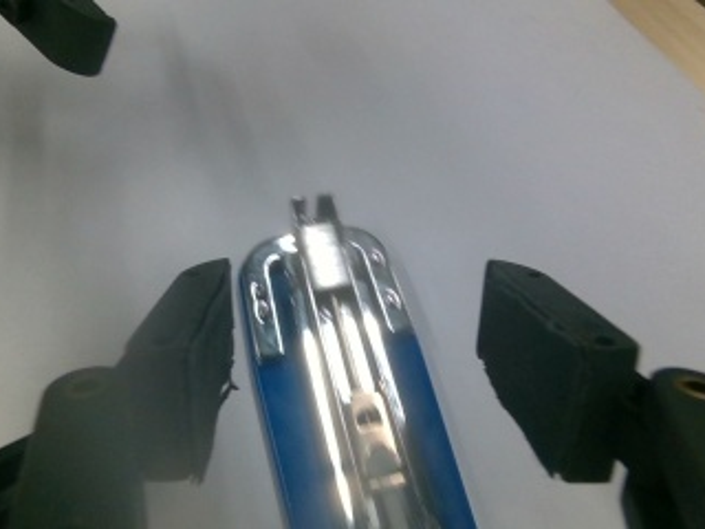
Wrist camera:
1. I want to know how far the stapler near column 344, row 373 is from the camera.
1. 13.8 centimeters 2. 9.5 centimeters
1. 13.8 centimeters
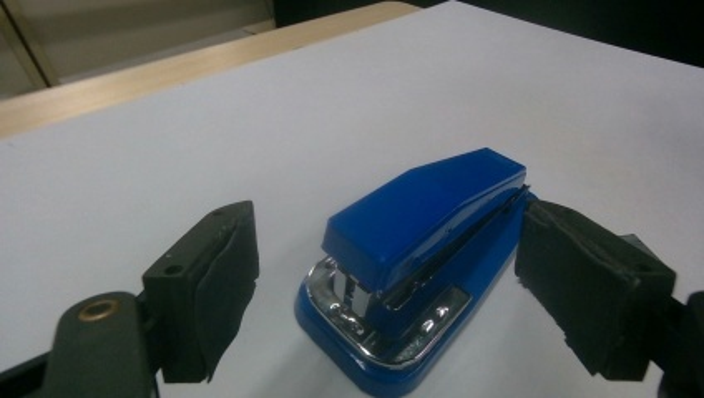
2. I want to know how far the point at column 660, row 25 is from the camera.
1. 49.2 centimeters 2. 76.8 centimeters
1. 49.2 centimeters
